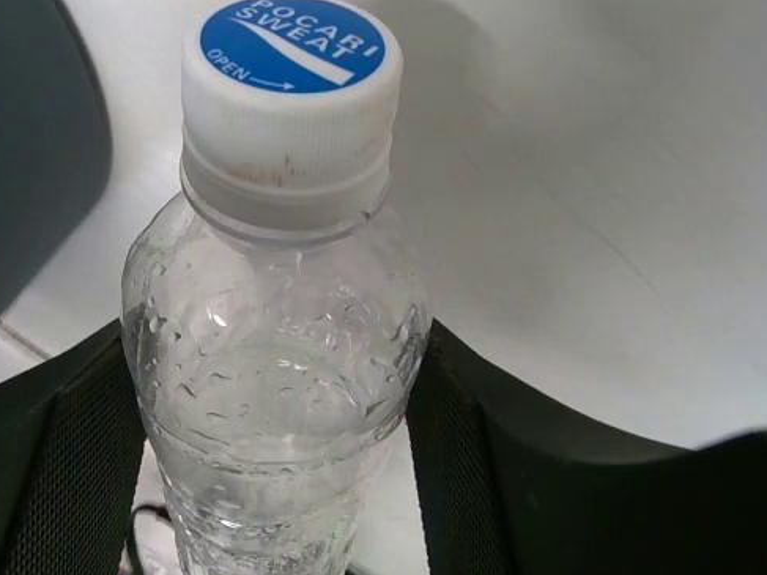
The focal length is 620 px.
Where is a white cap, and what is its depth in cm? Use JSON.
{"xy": [292, 79], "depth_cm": 8.1}
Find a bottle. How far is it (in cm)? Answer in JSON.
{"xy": [277, 312], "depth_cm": 9.9}
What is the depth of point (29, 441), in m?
0.075
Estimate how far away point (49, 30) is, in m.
0.149
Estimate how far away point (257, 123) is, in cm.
8.0
